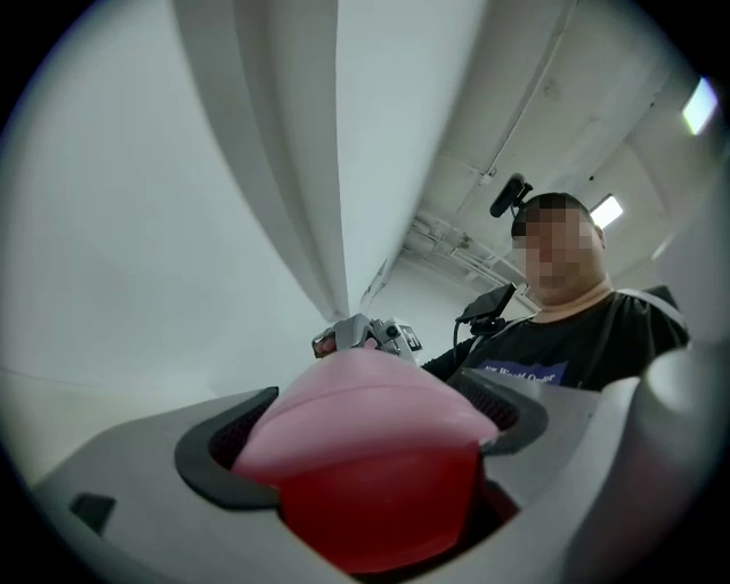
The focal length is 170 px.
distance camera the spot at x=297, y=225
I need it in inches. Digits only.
20.9

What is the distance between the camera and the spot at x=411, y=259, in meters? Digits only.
2.723

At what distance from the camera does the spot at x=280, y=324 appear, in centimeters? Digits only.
77.4

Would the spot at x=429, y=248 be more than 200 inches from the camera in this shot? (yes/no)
No.

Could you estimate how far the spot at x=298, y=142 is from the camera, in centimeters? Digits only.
28.7

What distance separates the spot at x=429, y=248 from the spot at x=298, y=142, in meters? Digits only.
2.376

